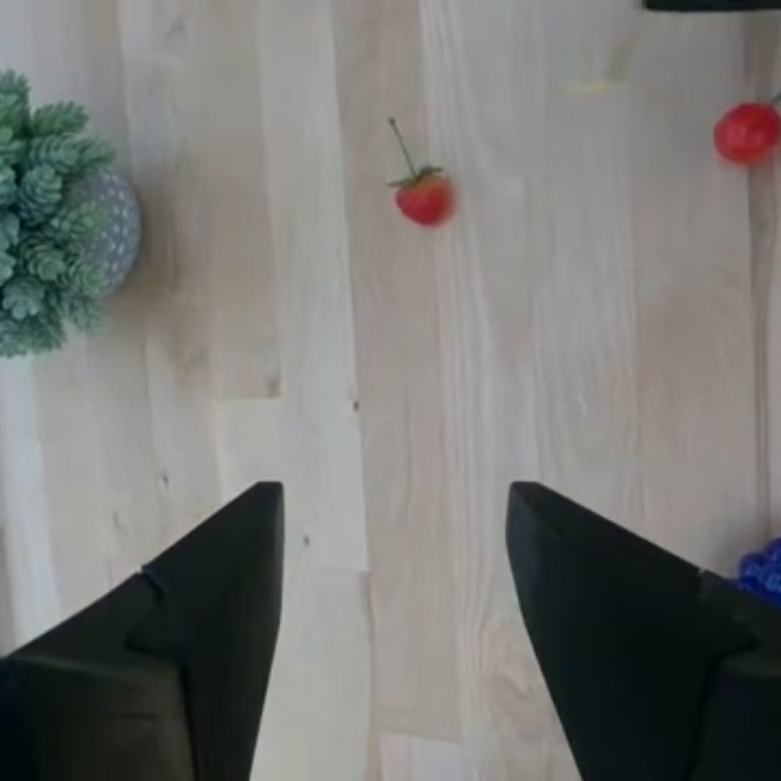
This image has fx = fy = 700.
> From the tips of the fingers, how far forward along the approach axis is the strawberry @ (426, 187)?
The strawberry @ (426, 187) is 26.4 centimeters ahead.
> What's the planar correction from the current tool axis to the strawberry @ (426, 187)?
Go 3.3 centimeters right and 3.5 centimeters up.
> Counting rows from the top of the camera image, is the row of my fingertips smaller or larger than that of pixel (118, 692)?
The row number is smaller for the fingertips.
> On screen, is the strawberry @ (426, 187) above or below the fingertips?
In the photo, the strawberry @ (426, 187) is above the fingertips.
